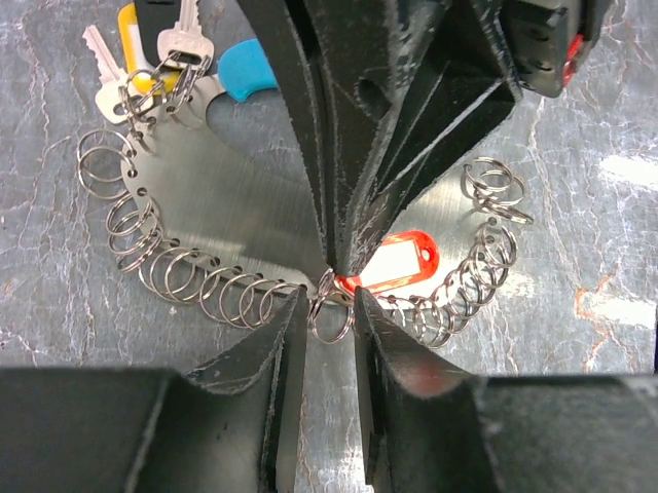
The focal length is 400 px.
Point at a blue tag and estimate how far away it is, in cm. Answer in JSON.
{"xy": [245, 72], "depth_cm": 18.8}
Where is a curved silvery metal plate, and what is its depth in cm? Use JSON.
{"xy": [229, 210], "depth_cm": 18.0}
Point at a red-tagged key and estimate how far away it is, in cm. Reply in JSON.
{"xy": [405, 261], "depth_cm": 18.2}
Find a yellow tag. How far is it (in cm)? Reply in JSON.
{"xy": [129, 30], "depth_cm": 18.9}
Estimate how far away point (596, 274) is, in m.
0.190
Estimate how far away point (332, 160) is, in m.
0.109
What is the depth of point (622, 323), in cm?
18.7
